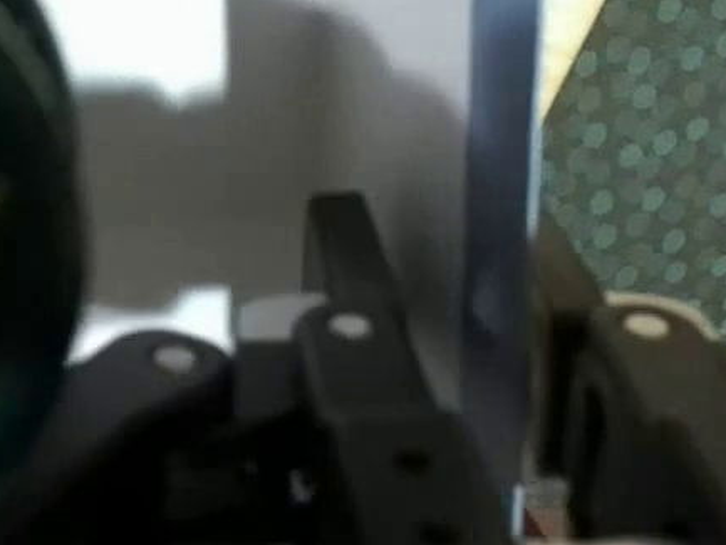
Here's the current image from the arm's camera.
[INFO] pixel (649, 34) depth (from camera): 674 mm
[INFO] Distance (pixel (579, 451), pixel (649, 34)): 568 mm
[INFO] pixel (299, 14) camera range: 223 mm
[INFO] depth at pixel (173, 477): 117 mm
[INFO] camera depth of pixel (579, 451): 142 mm
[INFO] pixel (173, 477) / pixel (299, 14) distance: 125 mm
